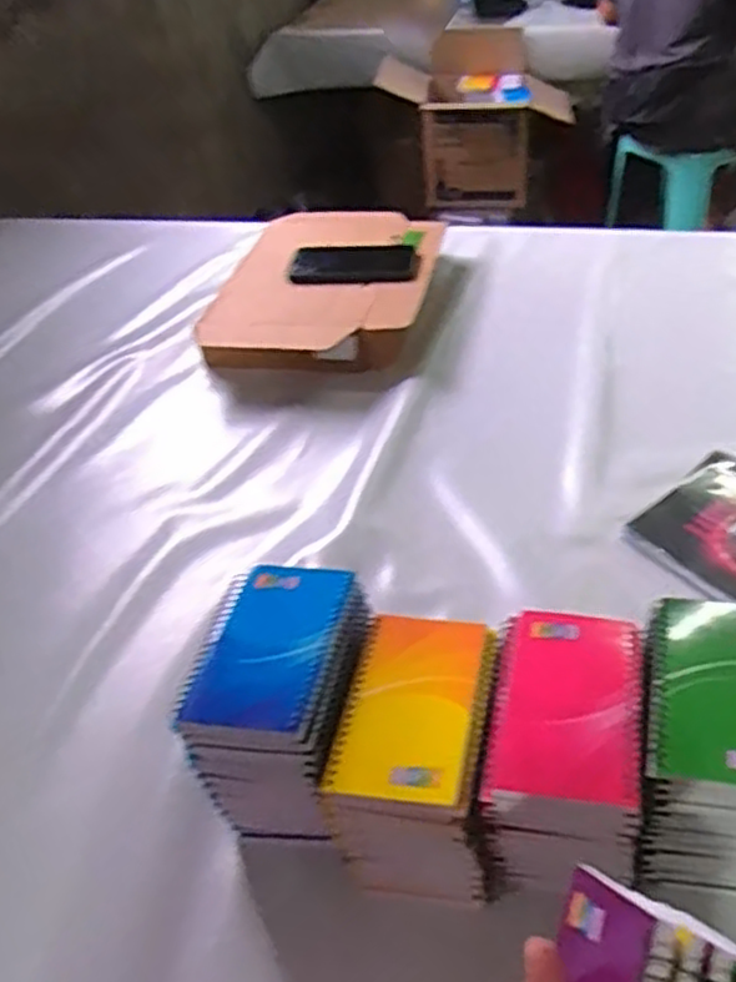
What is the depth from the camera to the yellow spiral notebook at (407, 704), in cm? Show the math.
Edge pixels: (427, 619), (392, 804)
Real span across the view ≈ 12.0 cm
Span in pixels = sqrt((427 - 392)^2 + (804 - 619)^2) = 188 px
Focal length ≈ 820 px
Distance from the camera = focal length * real span / span in pixels = 820 * 12.0 / 188 = 52.3 cm
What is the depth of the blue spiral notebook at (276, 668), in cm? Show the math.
Edge pixels: (294, 566), (237, 746)
Real span across the view ≈ 12.8 cm
Span in pixels = sqrt((294 - 237)^2 + (746 - 566)^2) = 189 px
Distance from the camera = focal length * real span / span in pixels = 820 * 12.8 / 189 = 55.5 cm
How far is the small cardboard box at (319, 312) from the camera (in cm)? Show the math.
Edge pixels: (206, 306), (424, 306)
Real span across the view ≈ 30.2 cm
Span in pixels = 424 - 206 = 218 px
Distance from the camera = focal length * real span / span in pixels = 820 * 30.2 / 218 = 113.6 cm
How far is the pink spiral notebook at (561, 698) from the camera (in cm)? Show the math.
Edge pixels: (563, 612), (563, 800)
Real span across the view ≈ 11.9 cm
Span in pixels = 800 - 612 = 188 px
Distance from the camera = focal length * real span / span in pixels = 820 * 11.9 / 188 = 51.9 cm
